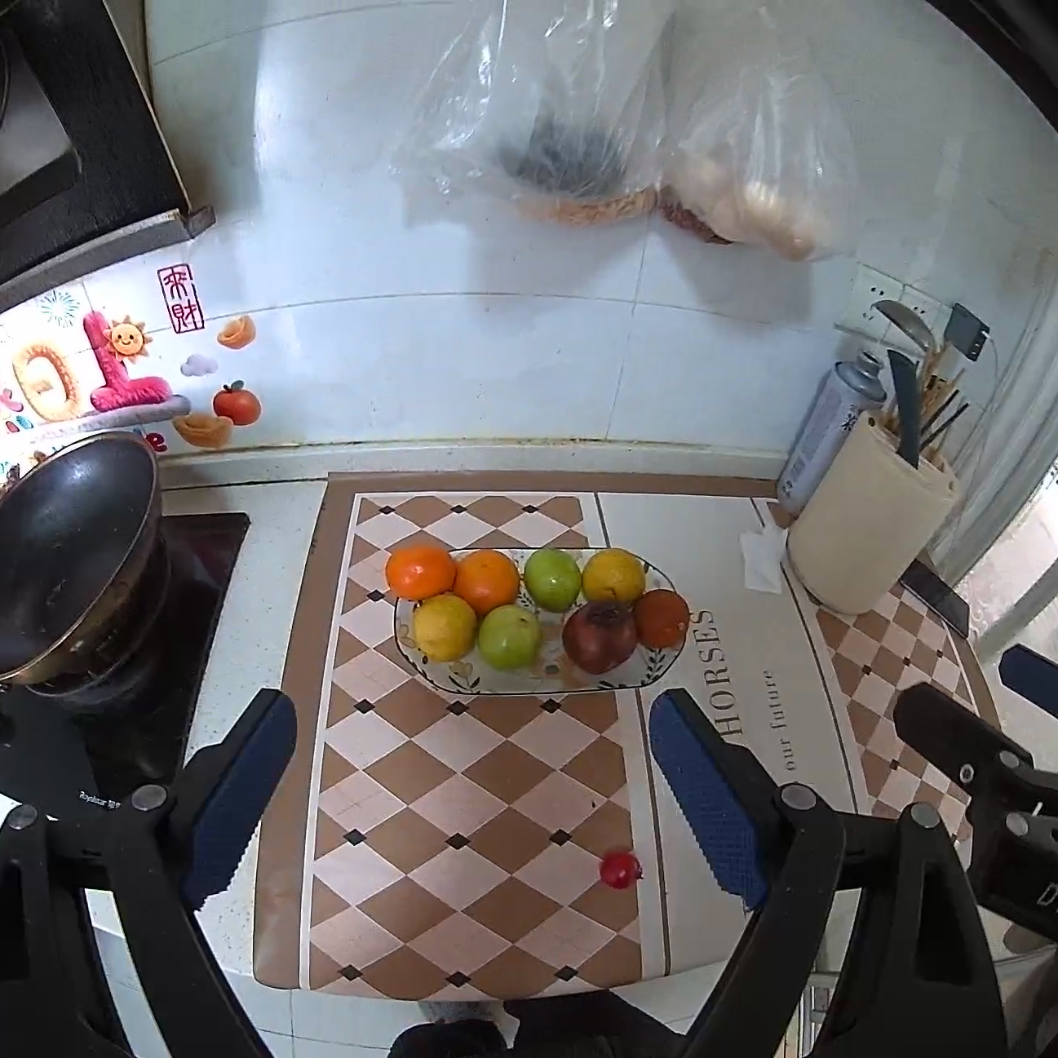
Is the dark red apple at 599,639 too wide for the robot's fingers, which open to 6.4 inches? Write 1 for yes and 0 for no.
0
Check this for me: is the bright orange at 418,572 narrower than 5.7 inches? Write 1 for yes and 0 for no.
1
Take the dark red apple as the reference point: in the frame, is the checkered cloth at 468,819 up or down from it?
down
Looking at the picture, would you say the dark red apple is left or right of the bright orange at 418,572?
right
Could you work out how the plate at 550,675 must move to reach the checkered cloth at 468,819, in terms of the camera's left/right, up/down and forward/back? Roughly is fine.
left 3 inches; down 4 inches; back 3 inches
Looking from the checkered cloth at 468,819 in the image, is the bright orange at 418,572 up or down?
up
